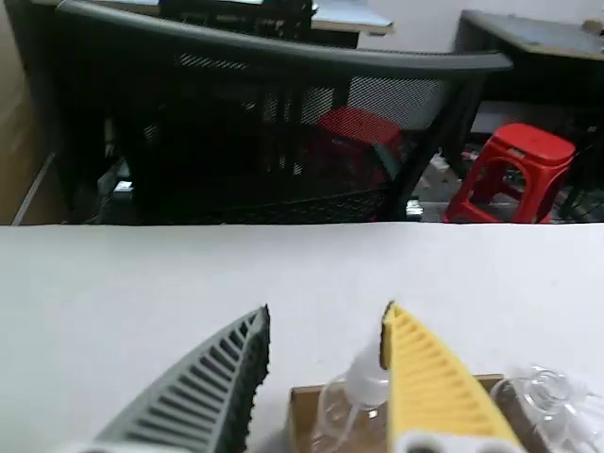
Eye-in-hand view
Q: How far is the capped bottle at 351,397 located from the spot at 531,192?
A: About 1557 millimeters
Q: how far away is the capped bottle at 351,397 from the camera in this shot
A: About 218 millimeters
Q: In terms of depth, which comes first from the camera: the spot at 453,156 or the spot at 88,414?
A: The spot at 88,414
